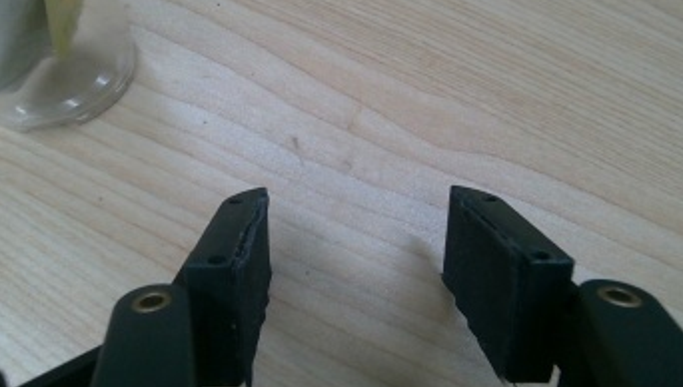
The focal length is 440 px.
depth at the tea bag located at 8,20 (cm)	9
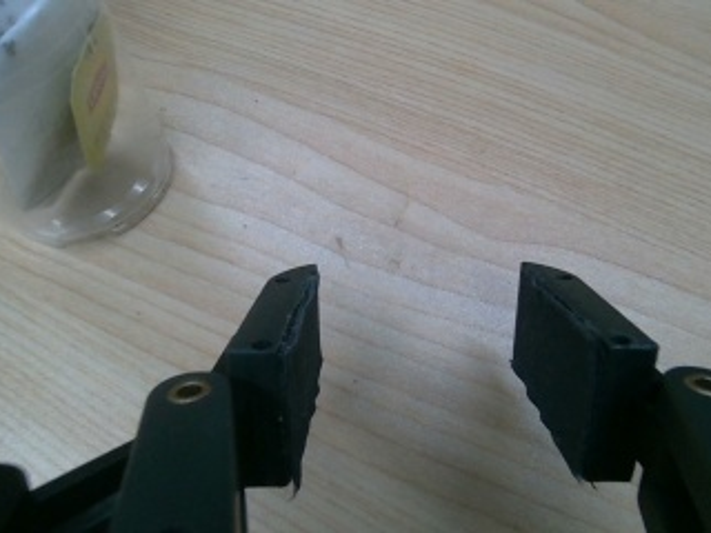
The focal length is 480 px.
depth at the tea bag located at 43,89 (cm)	10
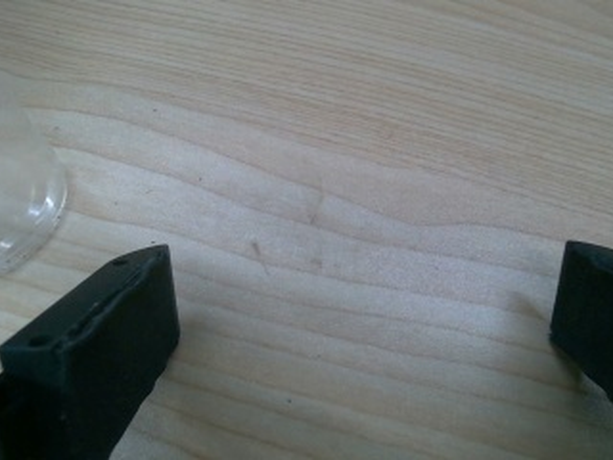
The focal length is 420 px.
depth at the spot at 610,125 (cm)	12
